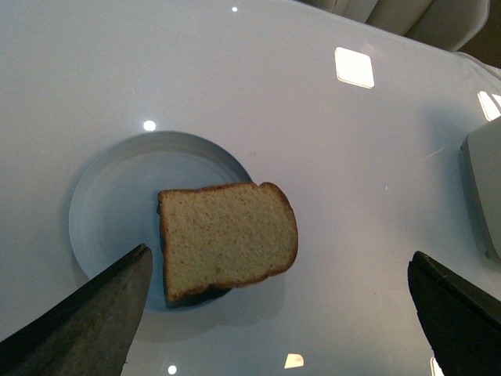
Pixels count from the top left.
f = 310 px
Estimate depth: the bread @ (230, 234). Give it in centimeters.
31.7 centimeters
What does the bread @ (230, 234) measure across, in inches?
5.3 inches
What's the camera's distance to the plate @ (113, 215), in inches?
12.7 inches
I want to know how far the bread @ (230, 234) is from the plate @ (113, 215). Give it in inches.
4.8 inches
